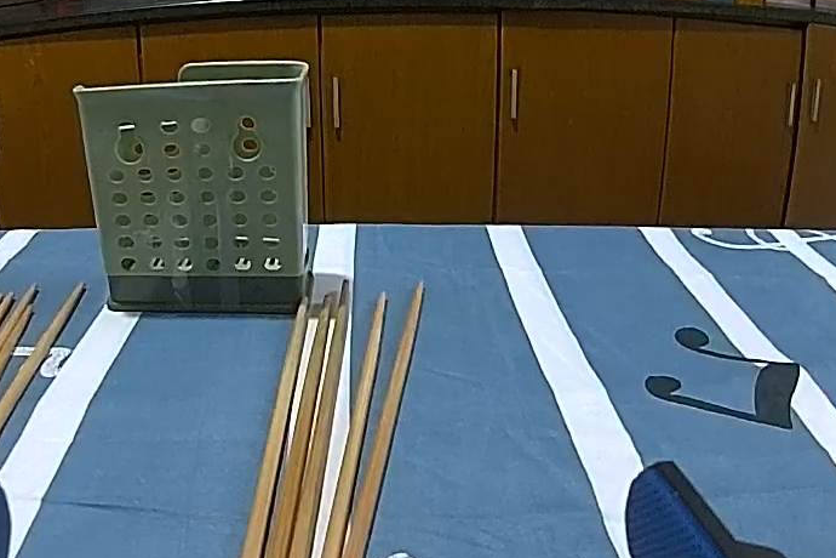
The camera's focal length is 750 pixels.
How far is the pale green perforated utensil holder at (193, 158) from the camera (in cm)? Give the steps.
True size ≈ 13.1 cm
Edge pixels: (91, 186), (305, 186)
Size in the image = 305 − 91 = 214 px
Distance from the camera = focal length × true size / size in the image = 750 × 13.1 / 214 = 45.9 cm
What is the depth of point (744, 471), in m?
0.295
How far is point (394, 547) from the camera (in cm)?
27.4
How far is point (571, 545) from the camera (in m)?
0.267
